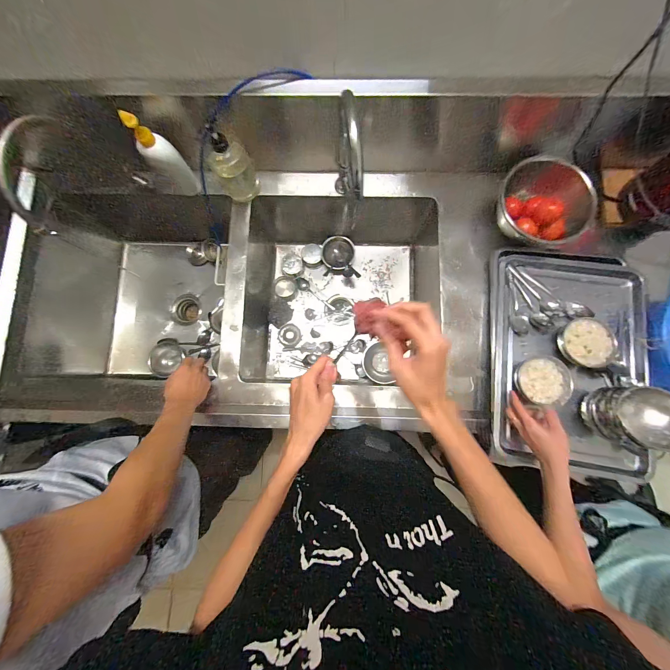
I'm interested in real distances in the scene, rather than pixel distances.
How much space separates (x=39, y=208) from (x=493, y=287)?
1.274m

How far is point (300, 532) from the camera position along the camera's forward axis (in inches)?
14.55

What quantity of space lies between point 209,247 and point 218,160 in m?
0.379

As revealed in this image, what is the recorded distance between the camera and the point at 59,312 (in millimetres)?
931

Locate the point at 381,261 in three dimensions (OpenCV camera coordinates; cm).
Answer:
(16.8, -26.7, 102.5)

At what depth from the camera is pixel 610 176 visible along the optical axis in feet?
2.399

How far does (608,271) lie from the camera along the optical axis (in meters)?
0.692

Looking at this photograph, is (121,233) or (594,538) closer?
(594,538)

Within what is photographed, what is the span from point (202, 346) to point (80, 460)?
0.546m

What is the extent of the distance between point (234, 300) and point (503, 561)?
0.712 metres

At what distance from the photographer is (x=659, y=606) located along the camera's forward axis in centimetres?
45.5

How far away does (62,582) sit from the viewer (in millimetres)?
272

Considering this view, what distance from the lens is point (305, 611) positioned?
0.850 feet

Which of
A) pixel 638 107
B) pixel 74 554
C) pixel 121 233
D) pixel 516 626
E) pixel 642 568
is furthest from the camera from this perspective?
pixel 121 233

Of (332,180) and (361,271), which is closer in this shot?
(332,180)

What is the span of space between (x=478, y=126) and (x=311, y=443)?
85.9 centimetres

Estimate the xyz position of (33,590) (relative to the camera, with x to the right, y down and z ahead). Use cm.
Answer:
(-26.3, 22.3, 24.6)

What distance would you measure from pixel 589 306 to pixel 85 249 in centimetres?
149.8

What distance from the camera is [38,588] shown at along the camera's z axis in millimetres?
250

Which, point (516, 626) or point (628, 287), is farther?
point (628, 287)

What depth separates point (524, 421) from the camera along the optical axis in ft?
1.892

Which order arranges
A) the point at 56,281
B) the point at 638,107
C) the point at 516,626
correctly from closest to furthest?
the point at 516,626 < the point at 638,107 < the point at 56,281

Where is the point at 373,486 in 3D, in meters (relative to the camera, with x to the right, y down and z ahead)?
(0.065, 0.253, 0.474)
